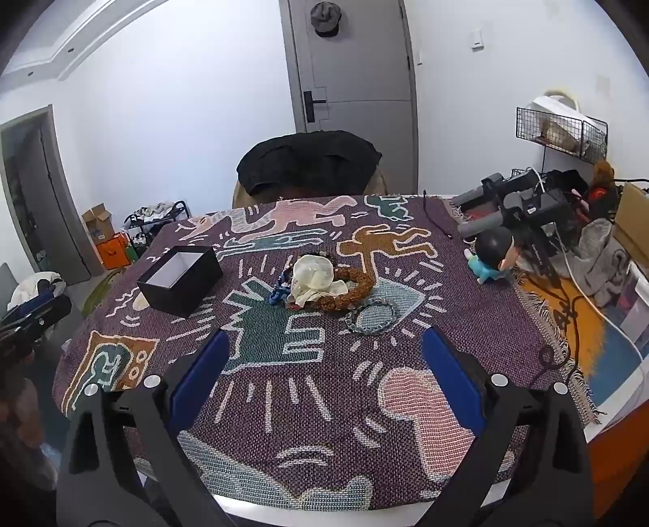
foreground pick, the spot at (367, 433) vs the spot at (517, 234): The spot at (367, 433).
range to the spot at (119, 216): 190.9 cm.
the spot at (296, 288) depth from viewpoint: 33.4 cm.
